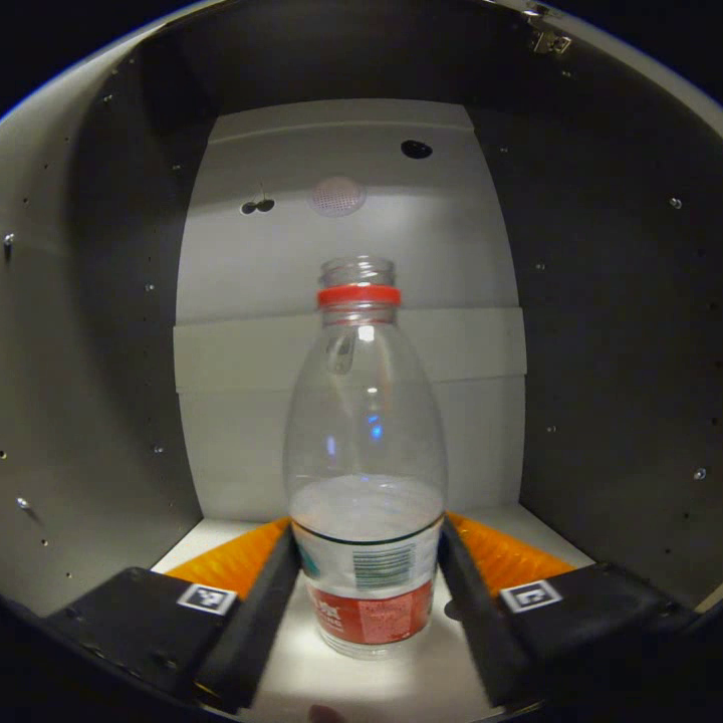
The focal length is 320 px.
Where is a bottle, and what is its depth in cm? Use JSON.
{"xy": [366, 475], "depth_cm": 10.0}
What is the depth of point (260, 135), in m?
0.292
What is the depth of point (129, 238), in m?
0.199
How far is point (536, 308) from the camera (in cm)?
27.3
